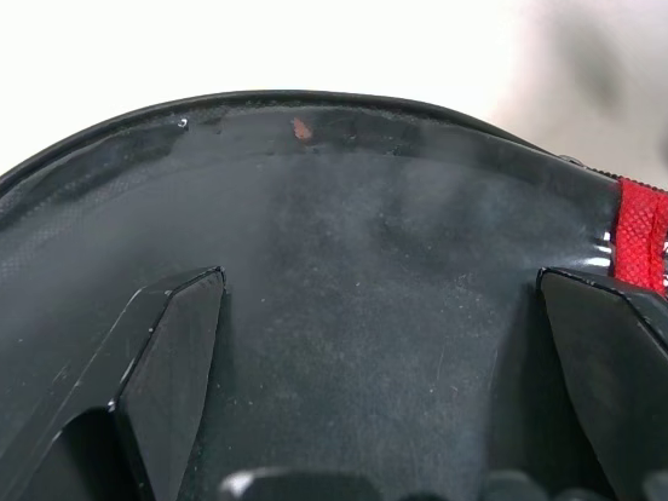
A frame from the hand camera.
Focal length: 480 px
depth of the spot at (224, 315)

10.6 cm

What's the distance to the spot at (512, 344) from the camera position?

10.4 cm

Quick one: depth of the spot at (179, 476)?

7.4 cm

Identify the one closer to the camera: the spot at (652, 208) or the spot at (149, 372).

the spot at (149, 372)

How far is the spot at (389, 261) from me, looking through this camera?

11.2 cm

